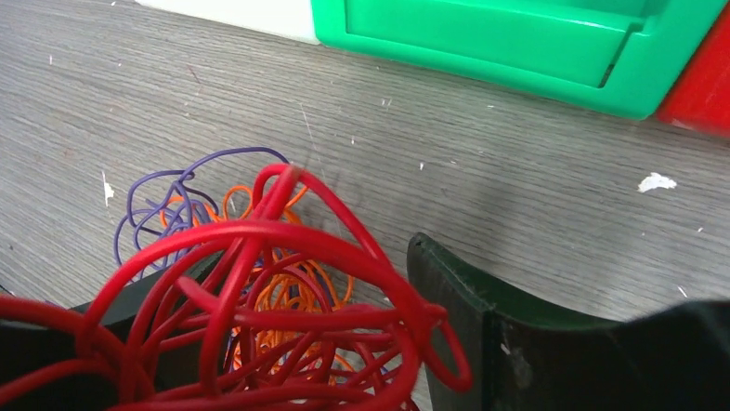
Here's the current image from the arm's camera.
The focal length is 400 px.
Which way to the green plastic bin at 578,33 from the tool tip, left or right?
Easy: right.
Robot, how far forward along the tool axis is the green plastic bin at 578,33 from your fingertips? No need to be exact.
Still 1 in.
